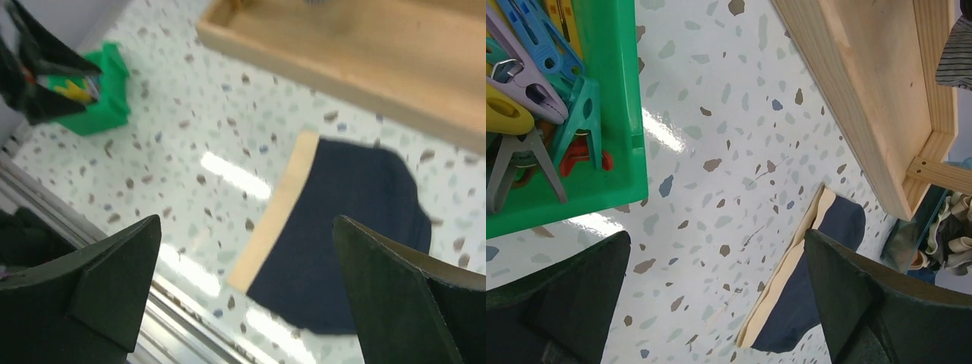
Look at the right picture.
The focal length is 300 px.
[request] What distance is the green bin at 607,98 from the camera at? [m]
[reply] 0.160 m or so.
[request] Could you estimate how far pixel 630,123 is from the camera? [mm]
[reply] Around 152 mm.
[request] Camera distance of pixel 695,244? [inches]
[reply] Around 12.6 in.
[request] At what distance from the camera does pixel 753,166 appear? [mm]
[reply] 340 mm from the camera.
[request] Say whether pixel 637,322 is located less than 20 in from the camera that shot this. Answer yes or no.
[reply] Yes.
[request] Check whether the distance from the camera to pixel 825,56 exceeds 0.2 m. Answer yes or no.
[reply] Yes.
